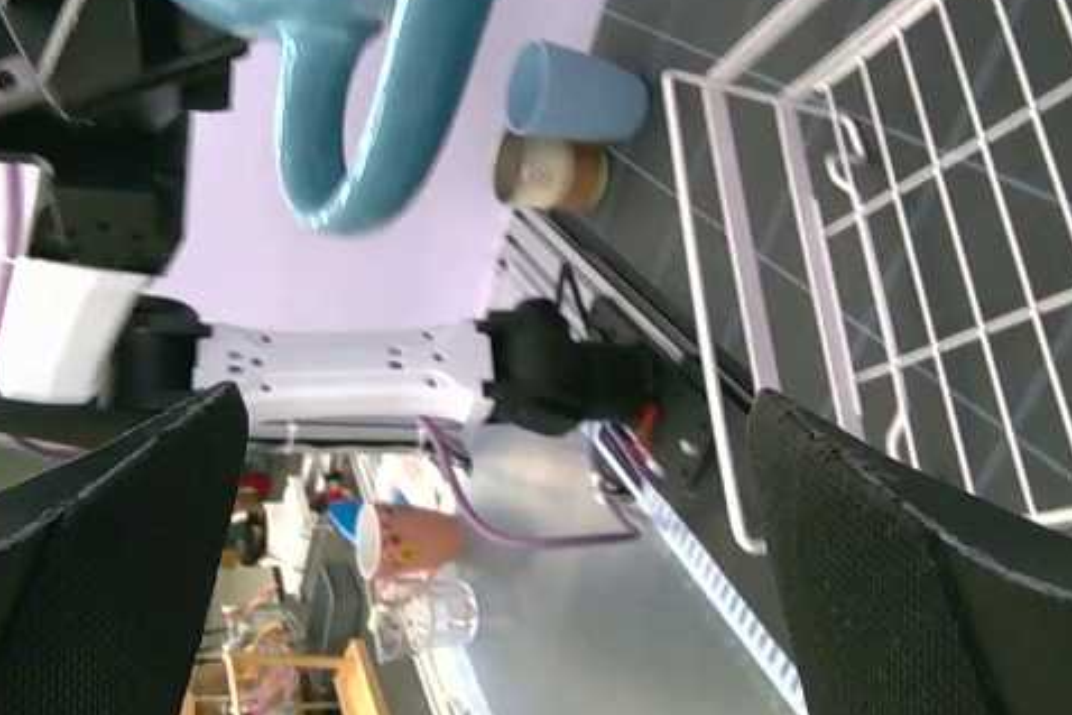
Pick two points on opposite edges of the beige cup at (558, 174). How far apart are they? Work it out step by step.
Real size ≈ 9.8 cm
Endpoints: (497, 168), (606, 180)
Size in the image = √((606 - 497)² + (180 - 168)²) = 110 px
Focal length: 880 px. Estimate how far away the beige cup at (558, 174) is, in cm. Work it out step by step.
Distance = focal length · real size / size in the image = 880 · 9.8 / 110 = 78.4 cm
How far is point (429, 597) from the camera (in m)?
0.961
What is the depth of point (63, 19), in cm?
17.8
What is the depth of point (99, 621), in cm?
9.1
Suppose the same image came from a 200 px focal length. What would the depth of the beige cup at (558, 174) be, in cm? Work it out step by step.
Distance = focal length · real size / size in the image = 200 · 9.8 / 110 = 17.8 cm
